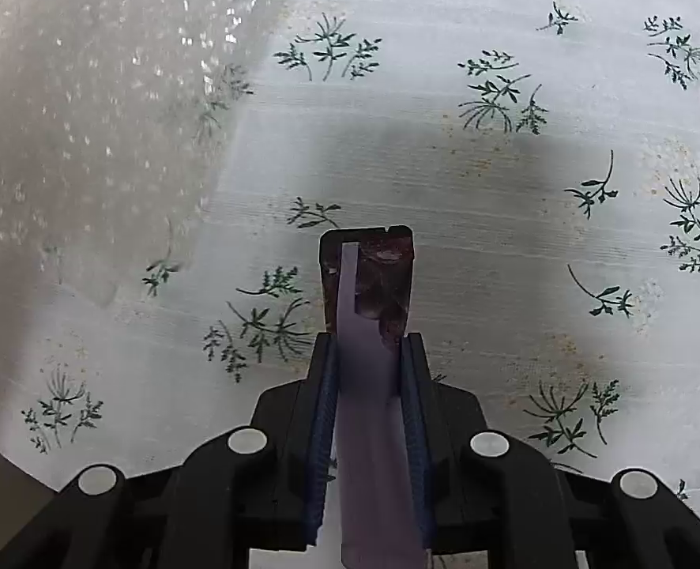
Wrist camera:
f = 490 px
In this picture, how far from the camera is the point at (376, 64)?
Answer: 19 cm from the camera.
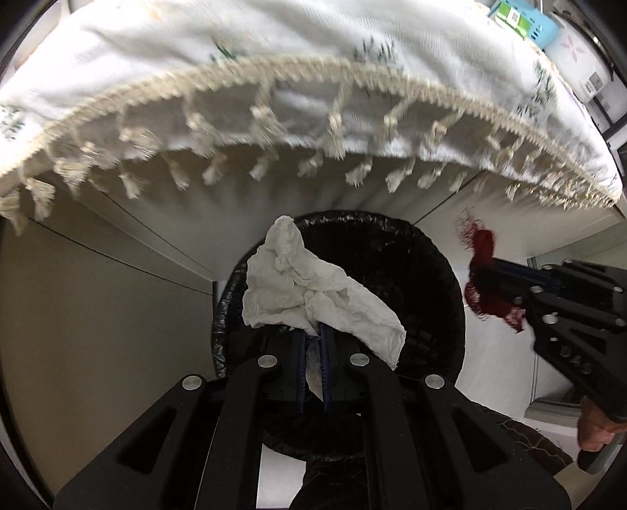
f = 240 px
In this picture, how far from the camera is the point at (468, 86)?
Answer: 7 cm from the camera.
